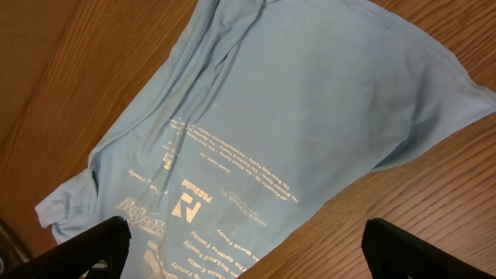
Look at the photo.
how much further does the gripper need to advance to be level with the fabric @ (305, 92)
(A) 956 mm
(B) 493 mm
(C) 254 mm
C
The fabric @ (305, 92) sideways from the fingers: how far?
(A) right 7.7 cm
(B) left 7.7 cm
A
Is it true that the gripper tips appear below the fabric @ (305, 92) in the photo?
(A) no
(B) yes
B
